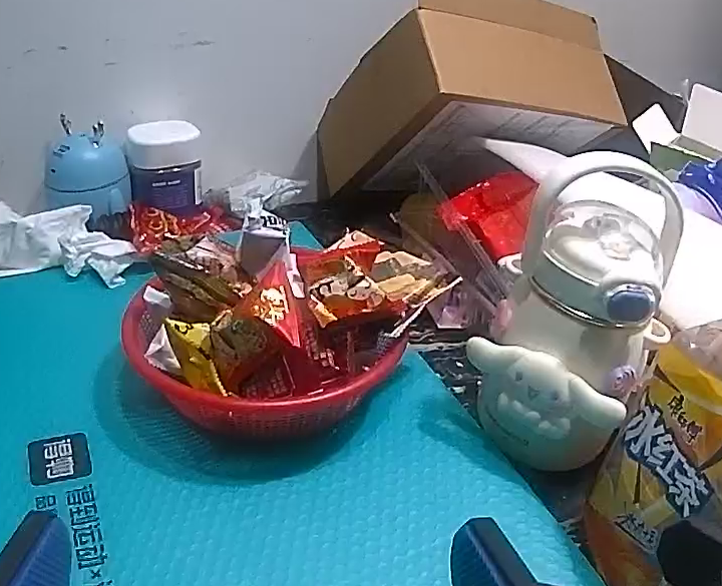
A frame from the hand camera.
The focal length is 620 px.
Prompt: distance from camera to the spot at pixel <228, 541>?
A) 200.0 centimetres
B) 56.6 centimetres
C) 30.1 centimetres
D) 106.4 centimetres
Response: C)

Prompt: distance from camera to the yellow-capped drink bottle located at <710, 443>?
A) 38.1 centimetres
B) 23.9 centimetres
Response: B)

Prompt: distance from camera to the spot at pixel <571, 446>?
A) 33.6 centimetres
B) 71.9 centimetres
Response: A)

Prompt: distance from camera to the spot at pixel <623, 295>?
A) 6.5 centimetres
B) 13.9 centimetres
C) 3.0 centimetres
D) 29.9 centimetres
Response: D)

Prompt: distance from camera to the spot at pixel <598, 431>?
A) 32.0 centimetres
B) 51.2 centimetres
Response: A)

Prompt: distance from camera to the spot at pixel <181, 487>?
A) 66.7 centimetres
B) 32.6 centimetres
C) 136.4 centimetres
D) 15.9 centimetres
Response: B)

